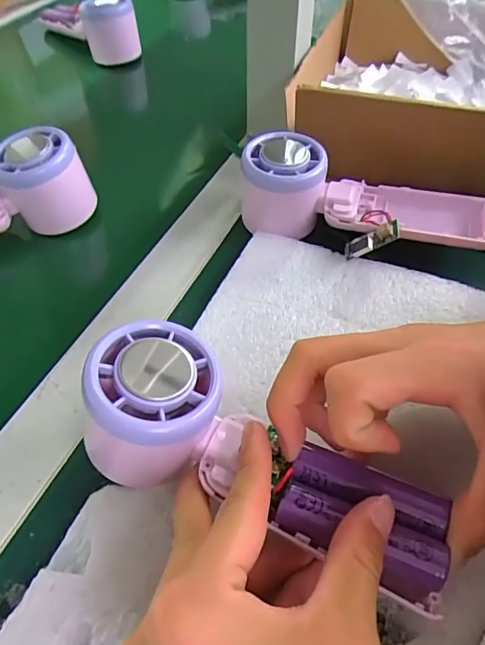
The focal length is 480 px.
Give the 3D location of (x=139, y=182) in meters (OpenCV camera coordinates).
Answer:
(-0.206, -0.281, 0.961)

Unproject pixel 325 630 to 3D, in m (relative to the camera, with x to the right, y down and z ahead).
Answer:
(0.024, 0.090, 0.142)

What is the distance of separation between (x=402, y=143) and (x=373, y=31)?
186 mm

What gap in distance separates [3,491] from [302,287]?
19.7cm

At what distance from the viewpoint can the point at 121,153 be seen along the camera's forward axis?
0.900 m

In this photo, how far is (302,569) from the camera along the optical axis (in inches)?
7.68

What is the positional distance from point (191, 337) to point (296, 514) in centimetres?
8.5

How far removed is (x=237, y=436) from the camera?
0.206 m

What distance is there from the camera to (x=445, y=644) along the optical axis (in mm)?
187

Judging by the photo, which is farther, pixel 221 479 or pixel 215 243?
pixel 215 243

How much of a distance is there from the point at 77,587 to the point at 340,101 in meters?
0.319

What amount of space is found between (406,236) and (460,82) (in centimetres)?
18.7

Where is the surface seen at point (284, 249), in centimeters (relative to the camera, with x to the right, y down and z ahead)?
(2.8, -4.9, 32.3)

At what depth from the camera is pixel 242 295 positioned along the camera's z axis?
0.975 ft

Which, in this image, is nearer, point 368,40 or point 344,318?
point 344,318

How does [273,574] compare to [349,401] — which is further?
[273,574]

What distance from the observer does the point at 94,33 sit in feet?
1.688

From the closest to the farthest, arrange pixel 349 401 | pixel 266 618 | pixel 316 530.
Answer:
pixel 266 618
pixel 349 401
pixel 316 530

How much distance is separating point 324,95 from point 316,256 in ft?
0.368

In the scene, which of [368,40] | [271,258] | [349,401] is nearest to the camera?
[349,401]

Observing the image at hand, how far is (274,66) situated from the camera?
380mm

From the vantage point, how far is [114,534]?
208 millimetres

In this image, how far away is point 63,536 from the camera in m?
0.219
